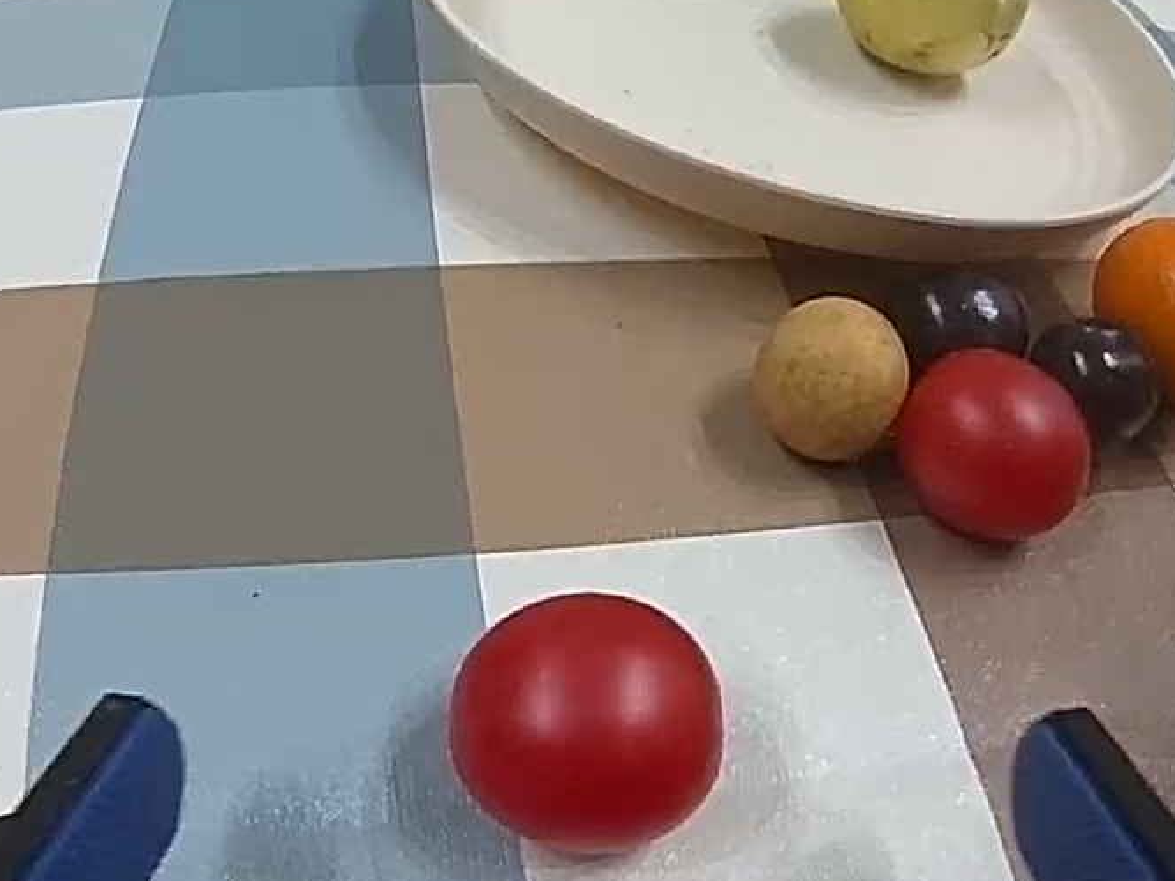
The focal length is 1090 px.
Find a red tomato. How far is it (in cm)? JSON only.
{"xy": [587, 721], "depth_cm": 13.0}
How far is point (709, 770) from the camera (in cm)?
13.7
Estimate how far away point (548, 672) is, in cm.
13.3
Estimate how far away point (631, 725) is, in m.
0.13
